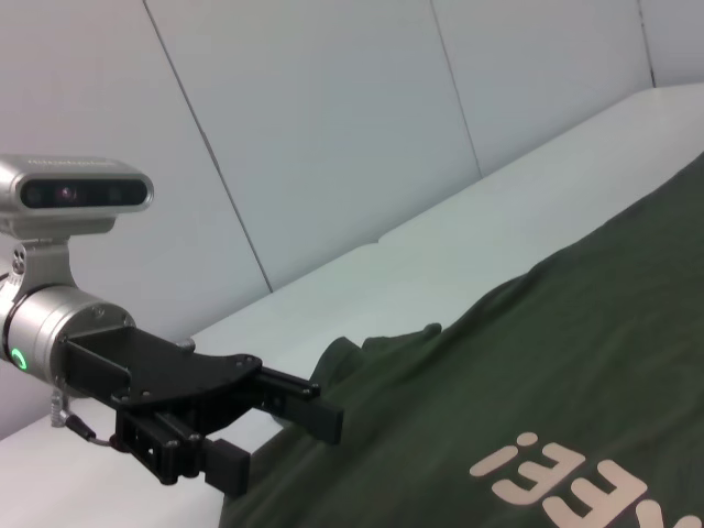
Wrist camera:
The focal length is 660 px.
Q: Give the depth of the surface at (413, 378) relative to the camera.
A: It's roughly 54.6 cm from the lens.
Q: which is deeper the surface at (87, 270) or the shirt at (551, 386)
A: The surface at (87, 270), it's more distant.
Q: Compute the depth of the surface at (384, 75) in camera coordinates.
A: Its depth is about 94.1 cm.
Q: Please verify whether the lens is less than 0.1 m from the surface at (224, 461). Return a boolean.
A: false
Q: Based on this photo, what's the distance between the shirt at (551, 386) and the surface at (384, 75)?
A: They're about 59.4 cm apart.
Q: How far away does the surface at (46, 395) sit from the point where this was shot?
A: Approximately 80.5 cm.
